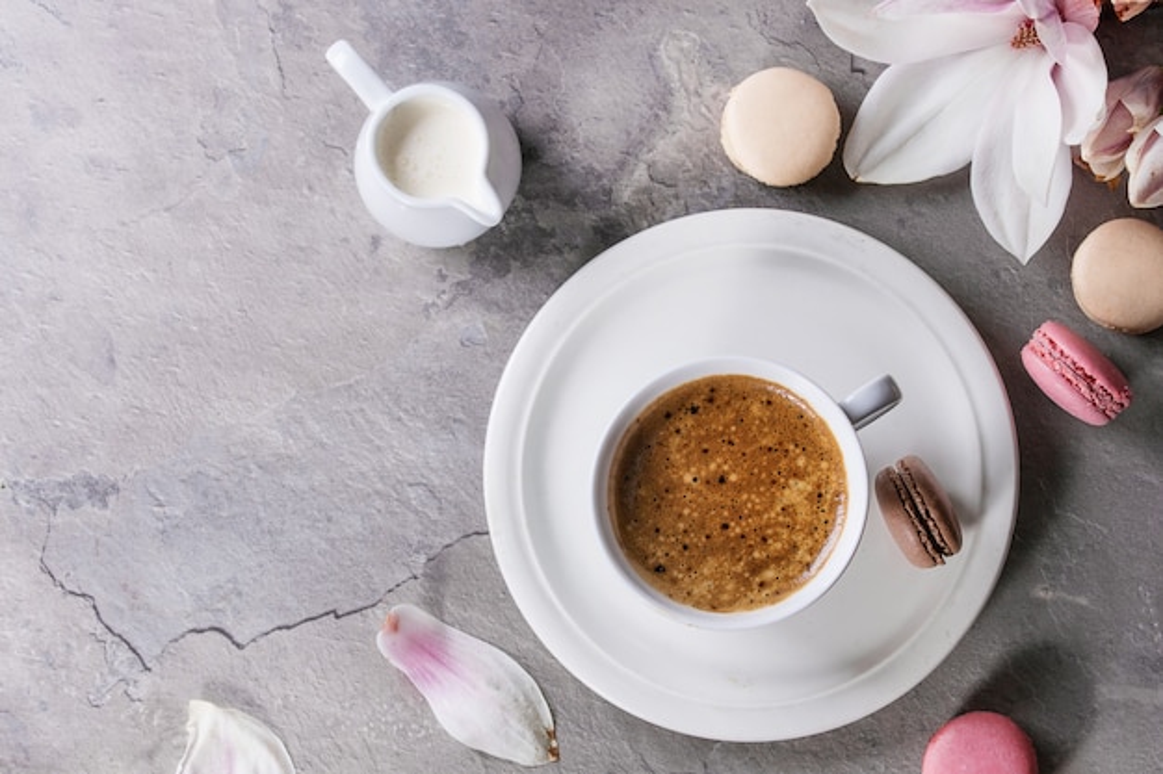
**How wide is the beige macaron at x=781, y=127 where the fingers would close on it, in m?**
0.042 m

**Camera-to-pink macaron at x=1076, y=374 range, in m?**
0.646 m

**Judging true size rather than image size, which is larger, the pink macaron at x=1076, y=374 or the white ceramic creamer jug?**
The white ceramic creamer jug

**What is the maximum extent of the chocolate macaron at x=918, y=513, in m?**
0.037 m

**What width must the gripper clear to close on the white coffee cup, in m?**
0.087 m

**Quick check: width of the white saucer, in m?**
0.185 m

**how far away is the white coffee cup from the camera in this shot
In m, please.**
0.608 m

